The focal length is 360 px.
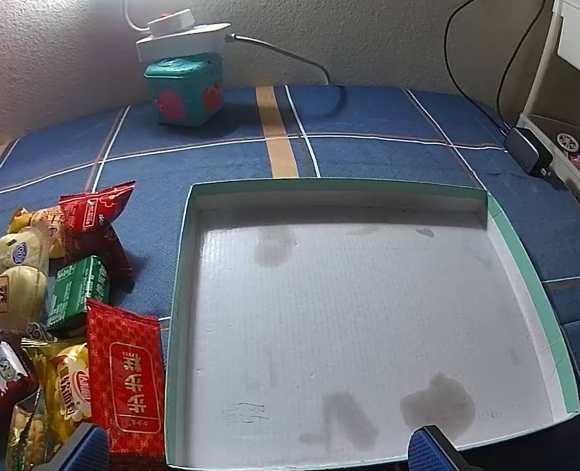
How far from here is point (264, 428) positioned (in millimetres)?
202

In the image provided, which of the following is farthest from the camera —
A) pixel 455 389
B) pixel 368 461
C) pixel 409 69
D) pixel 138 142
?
pixel 409 69

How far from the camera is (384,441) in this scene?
0.650 ft

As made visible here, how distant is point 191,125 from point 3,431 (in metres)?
0.399

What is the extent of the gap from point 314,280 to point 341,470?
0.144m

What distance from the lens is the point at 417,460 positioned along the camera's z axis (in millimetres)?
90

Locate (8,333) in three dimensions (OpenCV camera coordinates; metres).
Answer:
(-0.220, 0.065, 0.212)

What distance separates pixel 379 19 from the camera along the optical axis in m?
0.475

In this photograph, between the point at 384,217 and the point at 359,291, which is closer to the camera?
the point at 359,291

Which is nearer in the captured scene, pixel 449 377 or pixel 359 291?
pixel 449 377

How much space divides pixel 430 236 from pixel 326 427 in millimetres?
202

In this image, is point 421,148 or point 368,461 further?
point 421,148

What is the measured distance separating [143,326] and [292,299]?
0.112 m

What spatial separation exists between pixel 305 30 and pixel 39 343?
51.3 cm

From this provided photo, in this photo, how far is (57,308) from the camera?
0.733 feet

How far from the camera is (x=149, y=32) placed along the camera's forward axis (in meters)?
0.397

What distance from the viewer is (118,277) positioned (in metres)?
0.279

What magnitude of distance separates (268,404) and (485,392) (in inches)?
6.39

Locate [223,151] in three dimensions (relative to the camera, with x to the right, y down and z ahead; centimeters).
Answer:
(-7.3, -9.7, 40.0)

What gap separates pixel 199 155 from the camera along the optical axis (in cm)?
39.6

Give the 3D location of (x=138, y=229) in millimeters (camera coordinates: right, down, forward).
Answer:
(-140, -9, 317)

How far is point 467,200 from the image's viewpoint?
34.3 centimetres

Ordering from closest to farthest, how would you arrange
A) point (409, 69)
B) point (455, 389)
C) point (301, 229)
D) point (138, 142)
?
1. point (455, 389)
2. point (301, 229)
3. point (138, 142)
4. point (409, 69)
